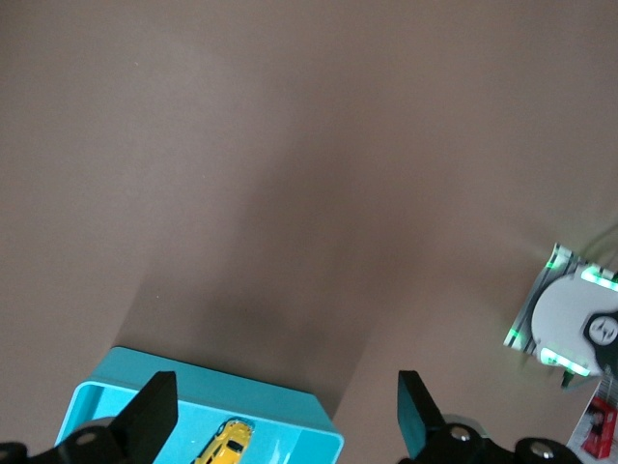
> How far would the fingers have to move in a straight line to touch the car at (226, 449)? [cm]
42.5
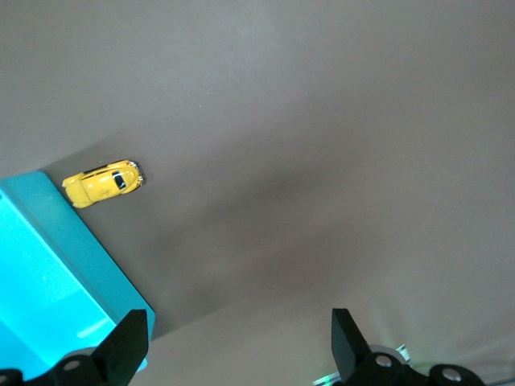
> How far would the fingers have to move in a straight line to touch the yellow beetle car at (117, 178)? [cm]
34.3
